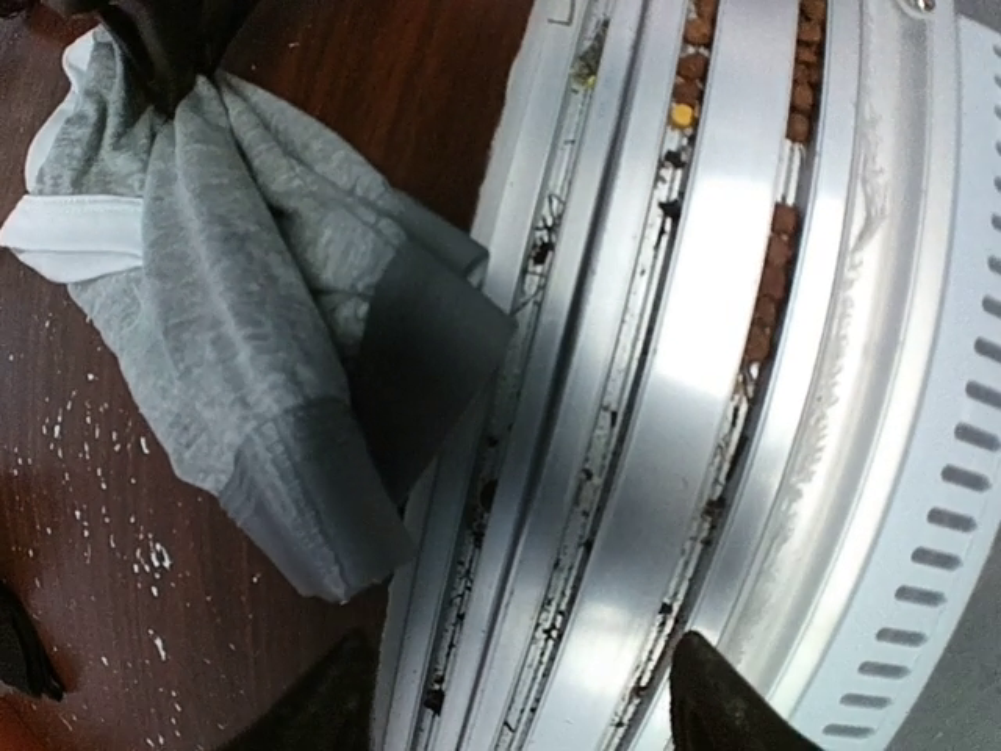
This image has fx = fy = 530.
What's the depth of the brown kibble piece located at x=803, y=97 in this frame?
about 10.7 centimeters
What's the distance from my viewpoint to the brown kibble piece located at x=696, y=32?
about 11.2 centimeters
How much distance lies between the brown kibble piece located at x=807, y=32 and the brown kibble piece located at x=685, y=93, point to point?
about 4.2 centimeters
